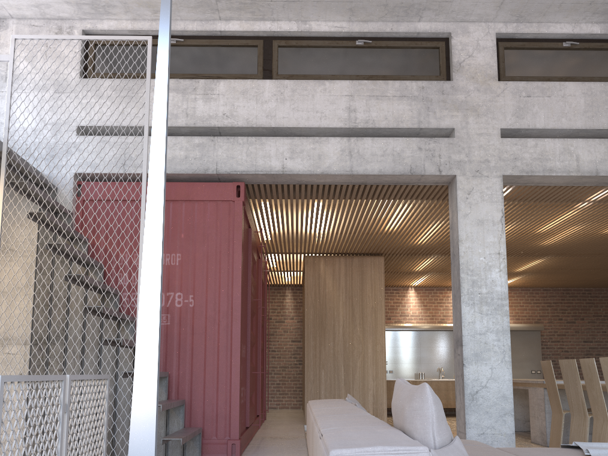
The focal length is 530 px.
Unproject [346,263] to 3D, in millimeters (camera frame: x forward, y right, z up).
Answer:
(9821, 783, -666)

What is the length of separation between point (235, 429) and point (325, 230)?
3.81 metres

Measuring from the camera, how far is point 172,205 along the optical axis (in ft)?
20.0

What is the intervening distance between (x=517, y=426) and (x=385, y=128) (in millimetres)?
5979

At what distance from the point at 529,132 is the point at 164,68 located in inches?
209

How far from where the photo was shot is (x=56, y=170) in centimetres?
608

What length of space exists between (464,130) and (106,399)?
4.78m

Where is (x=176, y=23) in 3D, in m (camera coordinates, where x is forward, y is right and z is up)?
(6.59, -1.49, 2.37)

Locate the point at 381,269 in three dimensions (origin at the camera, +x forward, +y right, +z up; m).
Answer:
(9.80, 1.44, -0.77)

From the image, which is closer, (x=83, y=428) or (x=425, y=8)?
(x=83, y=428)

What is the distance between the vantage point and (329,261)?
982cm

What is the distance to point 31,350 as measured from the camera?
553cm

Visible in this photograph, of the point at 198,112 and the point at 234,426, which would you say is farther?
the point at 198,112

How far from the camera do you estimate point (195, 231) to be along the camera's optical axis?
604cm

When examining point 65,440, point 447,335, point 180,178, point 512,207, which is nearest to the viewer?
point 65,440

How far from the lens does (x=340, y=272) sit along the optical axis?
9.77 metres

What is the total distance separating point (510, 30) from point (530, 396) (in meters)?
4.98

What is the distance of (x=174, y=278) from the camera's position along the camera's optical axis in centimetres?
588

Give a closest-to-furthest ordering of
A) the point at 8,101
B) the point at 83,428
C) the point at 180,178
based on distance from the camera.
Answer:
the point at 83,428
the point at 8,101
the point at 180,178

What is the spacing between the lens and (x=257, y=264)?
862 centimetres

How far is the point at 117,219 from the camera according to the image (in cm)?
607

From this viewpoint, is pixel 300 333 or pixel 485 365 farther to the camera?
pixel 300 333

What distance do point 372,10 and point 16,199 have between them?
4.55 metres
